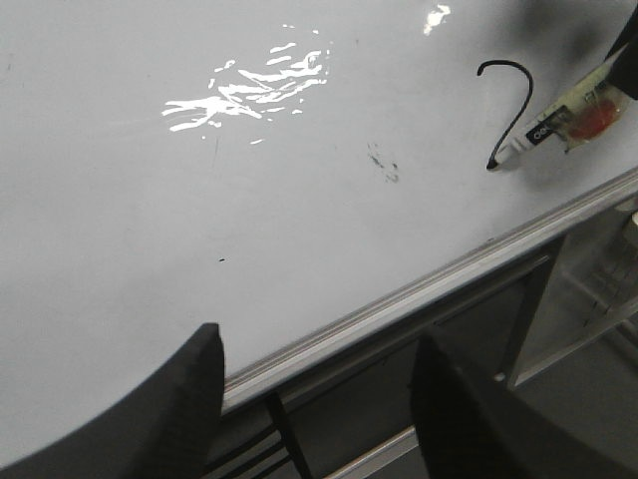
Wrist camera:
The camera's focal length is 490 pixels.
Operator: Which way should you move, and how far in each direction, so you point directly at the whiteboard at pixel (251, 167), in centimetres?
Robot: 3.5 centimetres left, 0.3 centimetres up
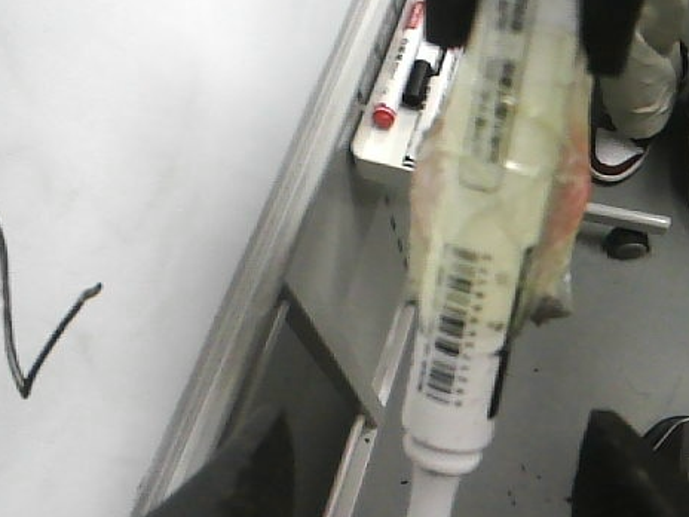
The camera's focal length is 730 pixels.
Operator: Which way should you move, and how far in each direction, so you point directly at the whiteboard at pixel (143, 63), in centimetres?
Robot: 10.2 centimetres left, 4.3 centimetres up
